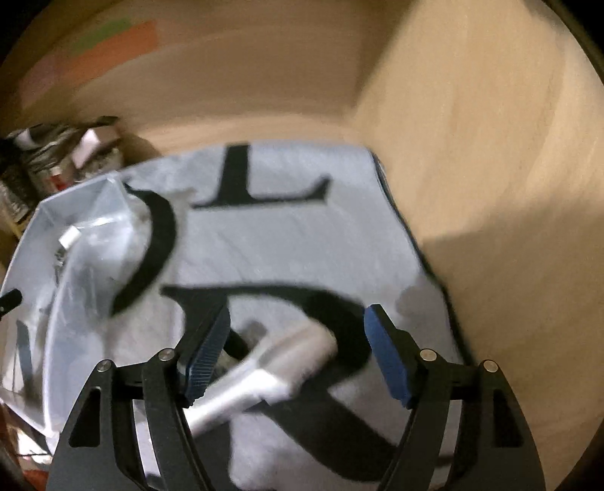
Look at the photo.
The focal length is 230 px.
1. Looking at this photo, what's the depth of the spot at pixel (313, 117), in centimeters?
34.7 cm.
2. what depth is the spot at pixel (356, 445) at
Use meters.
0.114 m.
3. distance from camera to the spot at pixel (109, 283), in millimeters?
186 mm.
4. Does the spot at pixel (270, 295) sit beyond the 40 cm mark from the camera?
No.
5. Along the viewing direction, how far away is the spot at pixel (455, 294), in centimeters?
16.0 cm.
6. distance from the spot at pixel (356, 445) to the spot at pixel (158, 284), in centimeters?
21.4 cm.
